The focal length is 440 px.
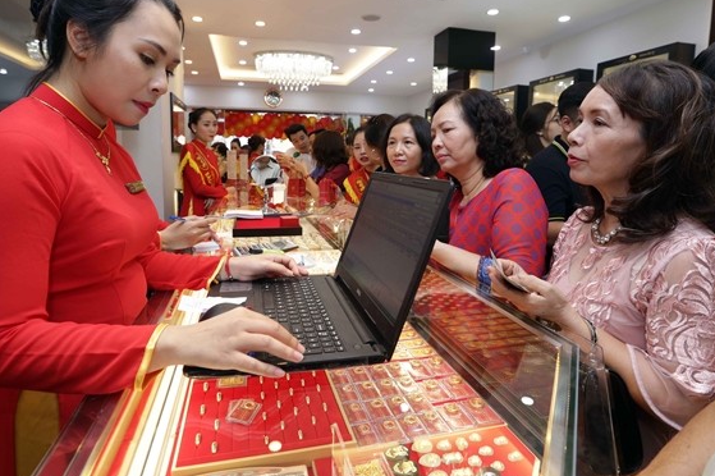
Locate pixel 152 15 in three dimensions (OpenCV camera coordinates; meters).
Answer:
(-0.40, -0.44, 0.83)

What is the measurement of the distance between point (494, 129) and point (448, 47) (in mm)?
4904

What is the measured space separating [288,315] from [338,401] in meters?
0.21

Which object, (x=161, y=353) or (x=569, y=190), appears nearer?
(x=161, y=353)

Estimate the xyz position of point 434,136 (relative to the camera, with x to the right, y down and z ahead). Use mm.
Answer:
(335, -446, 1913)

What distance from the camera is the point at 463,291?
3.52 feet

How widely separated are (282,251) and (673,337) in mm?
1265

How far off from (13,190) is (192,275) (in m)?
0.57

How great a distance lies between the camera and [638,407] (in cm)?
91

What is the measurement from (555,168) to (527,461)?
6.88 feet

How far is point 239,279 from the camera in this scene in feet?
3.77

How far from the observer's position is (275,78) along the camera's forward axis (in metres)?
8.88

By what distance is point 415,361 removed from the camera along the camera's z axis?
2.79ft

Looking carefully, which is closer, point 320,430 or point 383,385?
point 320,430

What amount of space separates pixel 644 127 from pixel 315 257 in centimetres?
107

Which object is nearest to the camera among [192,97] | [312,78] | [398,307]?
[398,307]

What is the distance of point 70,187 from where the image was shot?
0.71 meters

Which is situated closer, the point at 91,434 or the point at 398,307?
the point at 91,434

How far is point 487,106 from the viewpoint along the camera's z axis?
184 centimetres

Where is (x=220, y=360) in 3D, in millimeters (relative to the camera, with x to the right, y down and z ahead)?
(-178, 158, 567)

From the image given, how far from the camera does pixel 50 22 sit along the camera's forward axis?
84 centimetres

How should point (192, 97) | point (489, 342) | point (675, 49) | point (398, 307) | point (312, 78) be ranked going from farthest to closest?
point (192, 97), point (312, 78), point (675, 49), point (489, 342), point (398, 307)

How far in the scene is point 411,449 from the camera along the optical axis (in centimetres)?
60
